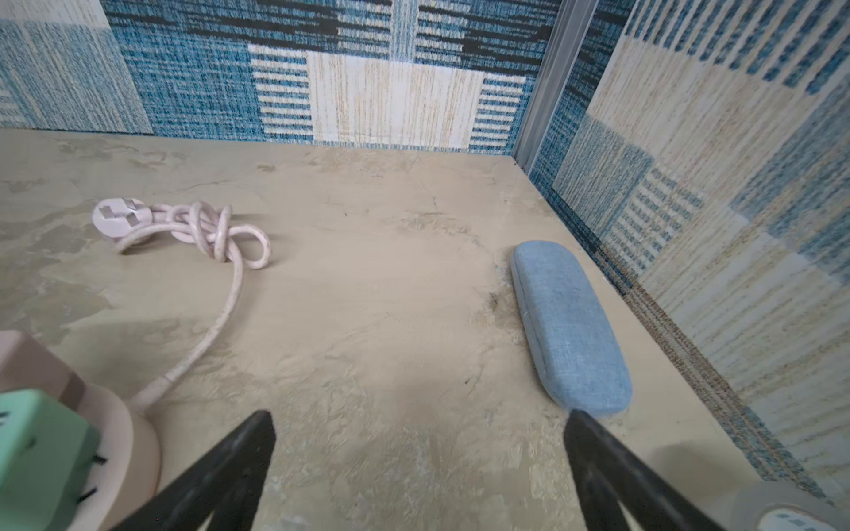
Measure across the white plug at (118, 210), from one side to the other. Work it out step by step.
Physical size ≈ 2.9 cm
Edge pixels: (112, 198), (130, 231)
Size in the image = √((130 - 112)² + (231 - 198)²) = 38 px
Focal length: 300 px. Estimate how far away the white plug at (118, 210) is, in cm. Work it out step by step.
Distance = focal length · physical size / size in the image = 300 · 2.9 / 38 = 22.9 cm
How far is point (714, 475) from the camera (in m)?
0.20
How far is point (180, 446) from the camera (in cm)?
17.0
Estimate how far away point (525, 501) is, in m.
0.18
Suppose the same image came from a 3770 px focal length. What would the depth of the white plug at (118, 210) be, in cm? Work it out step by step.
Distance = focal length · physical size / size in the image = 3770 · 2.9 / 38 = 287.7 cm
